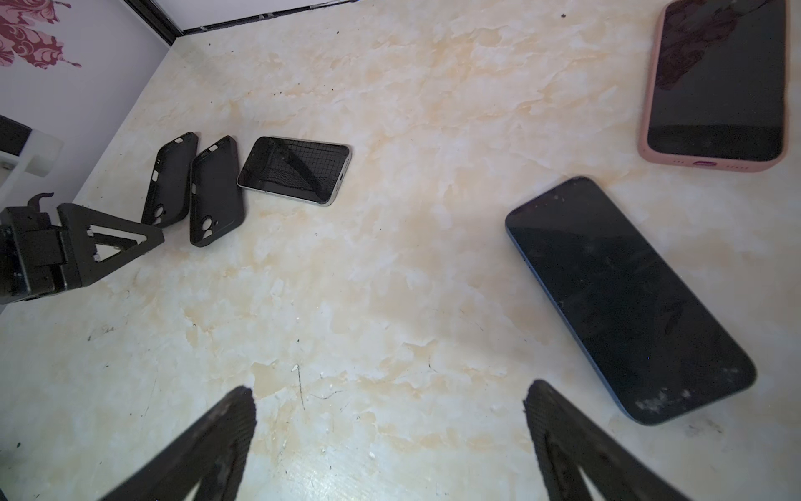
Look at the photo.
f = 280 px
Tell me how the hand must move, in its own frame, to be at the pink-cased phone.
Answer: 20.1 cm to the right, 4.4 cm up, 14.6 cm forward.
